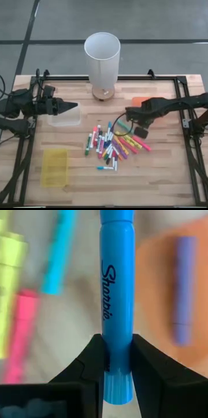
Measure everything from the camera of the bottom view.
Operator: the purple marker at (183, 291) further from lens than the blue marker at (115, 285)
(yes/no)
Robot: Yes.
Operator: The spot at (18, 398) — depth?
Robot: 0.033 m.
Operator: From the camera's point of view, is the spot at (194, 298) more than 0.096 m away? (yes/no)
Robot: Yes.
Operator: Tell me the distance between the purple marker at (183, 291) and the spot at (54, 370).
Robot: 0.180 m.
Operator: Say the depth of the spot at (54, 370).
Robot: 0.225 m.
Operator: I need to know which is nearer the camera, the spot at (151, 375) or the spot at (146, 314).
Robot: The spot at (151, 375).
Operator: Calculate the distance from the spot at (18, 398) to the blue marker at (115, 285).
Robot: 0.066 m.
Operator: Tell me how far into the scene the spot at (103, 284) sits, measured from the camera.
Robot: 0.092 m.
